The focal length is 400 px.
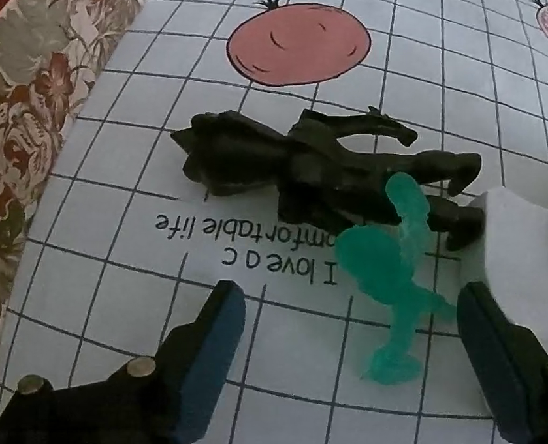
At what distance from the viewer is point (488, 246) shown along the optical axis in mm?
114

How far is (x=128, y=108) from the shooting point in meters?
0.17

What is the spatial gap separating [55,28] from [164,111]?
0.06m

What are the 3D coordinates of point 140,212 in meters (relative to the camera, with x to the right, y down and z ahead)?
(-0.051, -0.003, 0.145)

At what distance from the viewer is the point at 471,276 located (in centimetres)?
12.4

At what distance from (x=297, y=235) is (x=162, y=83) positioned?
0.09 metres

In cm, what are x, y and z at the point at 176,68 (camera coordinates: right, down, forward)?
(-4.8, -7.0, 17.5)

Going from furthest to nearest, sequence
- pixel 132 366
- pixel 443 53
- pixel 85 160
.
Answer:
1. pixel 443 53
2. pixel 85 160
3. pixel 132 366

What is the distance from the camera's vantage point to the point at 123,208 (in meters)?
0.15

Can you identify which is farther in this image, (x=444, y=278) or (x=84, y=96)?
(x=84, y=96)

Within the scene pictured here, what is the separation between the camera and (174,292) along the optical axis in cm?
13.4

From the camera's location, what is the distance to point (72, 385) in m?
0.12

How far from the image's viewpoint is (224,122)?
127 mm

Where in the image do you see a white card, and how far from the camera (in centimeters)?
[533,259], 11.2 centimeters

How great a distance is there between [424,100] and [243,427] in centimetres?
15.4

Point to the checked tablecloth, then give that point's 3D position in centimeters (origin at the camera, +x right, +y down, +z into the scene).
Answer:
(481, 12), at (12.5, -13.1, 20.0)

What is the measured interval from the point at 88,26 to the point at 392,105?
5.60 inches

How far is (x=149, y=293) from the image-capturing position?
13.4 cm

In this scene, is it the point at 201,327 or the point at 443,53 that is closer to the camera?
the point at 201,327
